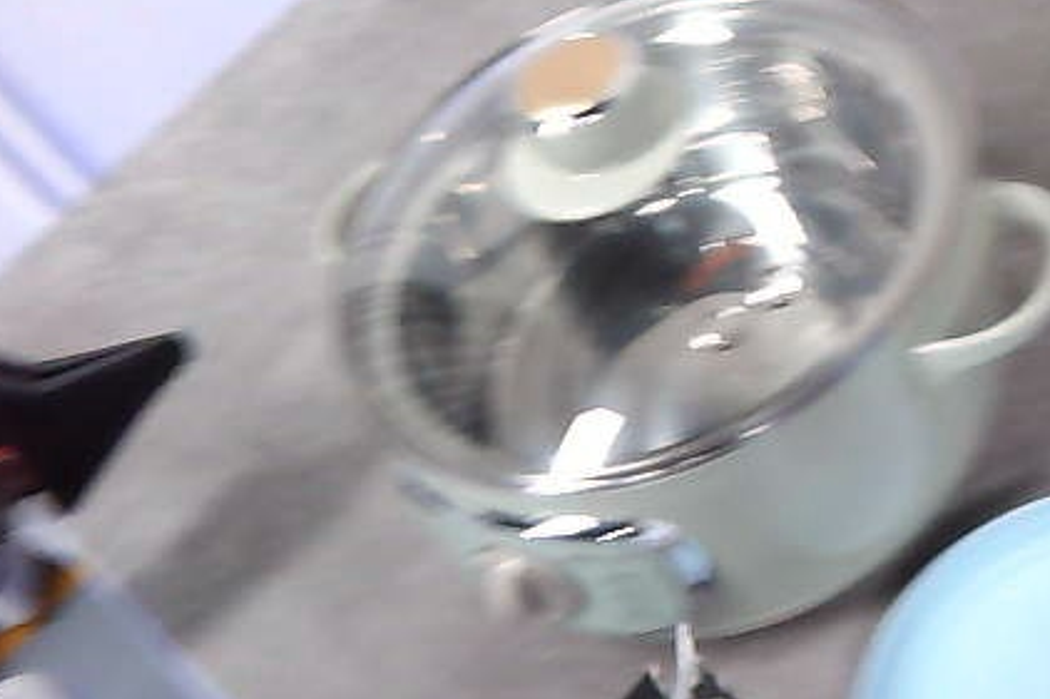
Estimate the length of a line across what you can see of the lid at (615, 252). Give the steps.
True size ≈ 22.6 cm
Opposite edges: (380, 409), (926, 45)
Apparent size = √((926 - 380)² + (409 - 45)²) = 656 px
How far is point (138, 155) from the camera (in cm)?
79.2
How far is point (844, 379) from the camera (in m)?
0.343
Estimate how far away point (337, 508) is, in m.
0.559
